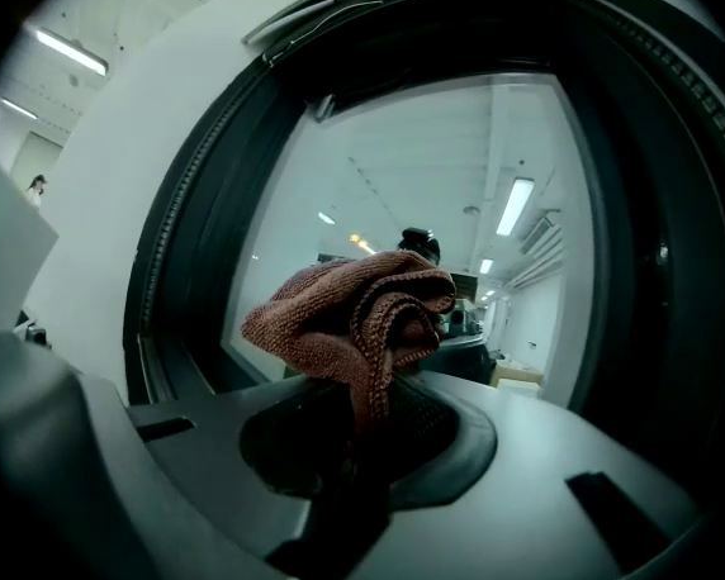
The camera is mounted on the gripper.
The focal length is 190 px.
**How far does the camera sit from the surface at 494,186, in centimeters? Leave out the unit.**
157.9

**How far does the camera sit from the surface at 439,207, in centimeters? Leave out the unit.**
252.9

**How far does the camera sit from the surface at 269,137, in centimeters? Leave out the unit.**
39.5

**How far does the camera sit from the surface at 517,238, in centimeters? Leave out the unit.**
241.7

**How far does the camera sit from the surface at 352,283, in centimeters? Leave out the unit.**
8.5

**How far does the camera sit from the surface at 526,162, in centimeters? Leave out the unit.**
122.1

